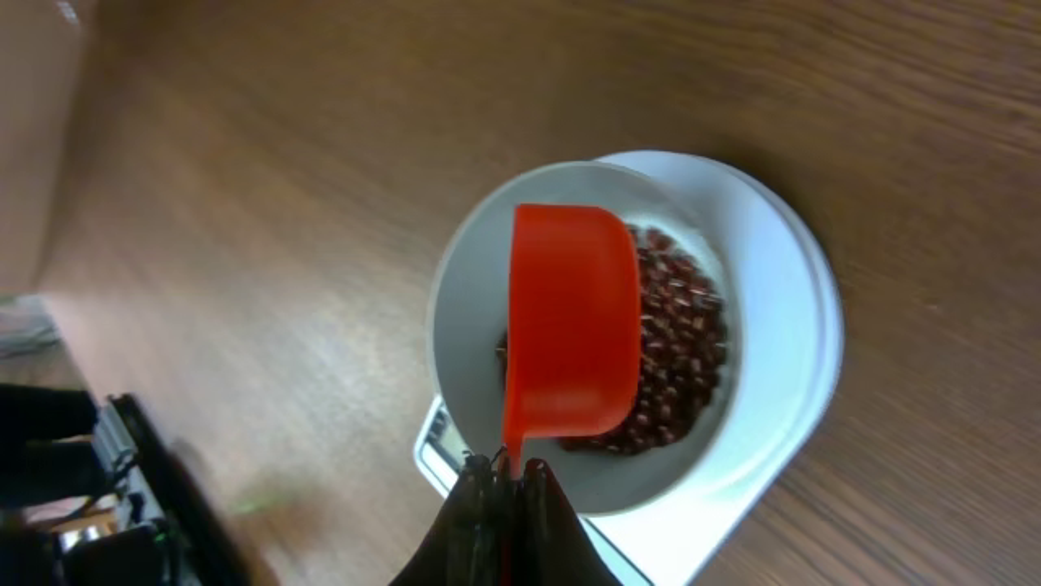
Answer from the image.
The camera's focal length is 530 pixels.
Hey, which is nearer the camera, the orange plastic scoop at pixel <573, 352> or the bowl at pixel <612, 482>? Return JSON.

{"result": "orange plastic scoop"}

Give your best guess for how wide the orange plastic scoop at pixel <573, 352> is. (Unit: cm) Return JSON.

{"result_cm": 3.2}

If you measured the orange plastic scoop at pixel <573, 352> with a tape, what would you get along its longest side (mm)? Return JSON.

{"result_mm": 58}

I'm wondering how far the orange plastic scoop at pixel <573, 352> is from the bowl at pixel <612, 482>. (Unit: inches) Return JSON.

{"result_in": 3.3}

